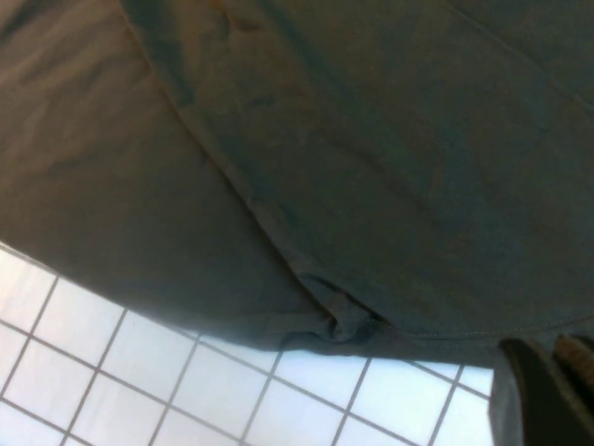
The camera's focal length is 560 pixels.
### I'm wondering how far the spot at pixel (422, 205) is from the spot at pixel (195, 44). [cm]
It's about 17.2 cm.

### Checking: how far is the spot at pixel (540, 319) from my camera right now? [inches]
Depth: 11.8 in.

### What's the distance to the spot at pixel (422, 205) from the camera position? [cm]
Somewhere near 31.5 cm.

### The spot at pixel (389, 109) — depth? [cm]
32.5 cm.

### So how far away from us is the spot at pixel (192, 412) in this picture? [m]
Maybe 0.333 m.

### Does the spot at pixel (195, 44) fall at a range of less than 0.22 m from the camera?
No.

